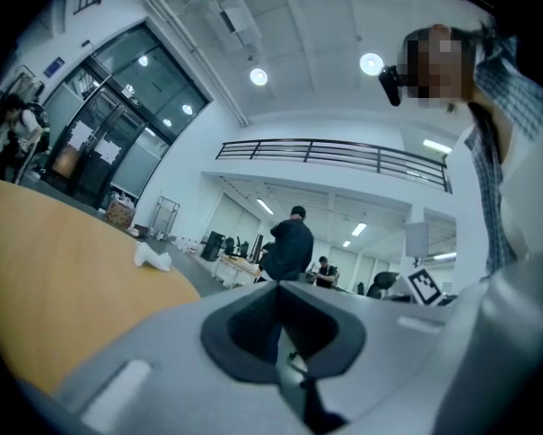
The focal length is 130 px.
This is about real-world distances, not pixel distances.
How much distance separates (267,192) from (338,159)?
7.058 feet

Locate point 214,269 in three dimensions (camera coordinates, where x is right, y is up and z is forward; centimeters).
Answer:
(-111.0, -102.3, 245.4)

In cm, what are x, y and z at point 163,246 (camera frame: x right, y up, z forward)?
(-239.4, -66.5, 250.3)

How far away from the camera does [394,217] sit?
251.6cm

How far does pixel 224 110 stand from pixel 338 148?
11.844 ft

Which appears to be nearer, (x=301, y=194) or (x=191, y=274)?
(x=191, y=274)

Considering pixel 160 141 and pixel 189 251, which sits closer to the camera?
pixel 160 141

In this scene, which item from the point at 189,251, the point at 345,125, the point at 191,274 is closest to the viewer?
the point at 191,274

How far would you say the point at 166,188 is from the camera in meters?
2.774

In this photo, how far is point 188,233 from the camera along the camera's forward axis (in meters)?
3.525

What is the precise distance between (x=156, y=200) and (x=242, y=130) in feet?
10.956

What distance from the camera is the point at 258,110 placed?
11.989ft

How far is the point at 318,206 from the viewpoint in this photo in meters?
3.489

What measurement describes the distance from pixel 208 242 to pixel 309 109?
4875 mm

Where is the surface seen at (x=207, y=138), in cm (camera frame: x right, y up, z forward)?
(-184.6, 227.2, 334.2)

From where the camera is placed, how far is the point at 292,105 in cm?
318.5

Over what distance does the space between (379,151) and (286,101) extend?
2.917 meters

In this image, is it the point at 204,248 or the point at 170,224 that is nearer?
the point at 170,224

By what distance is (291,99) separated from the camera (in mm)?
3119

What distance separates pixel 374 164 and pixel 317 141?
1.301 meters

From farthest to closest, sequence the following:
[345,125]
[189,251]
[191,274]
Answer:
1. [189,251]
2. [345,125]
3. [191,274]

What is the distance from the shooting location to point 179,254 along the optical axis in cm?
268.9

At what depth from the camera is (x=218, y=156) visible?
145.31 inches
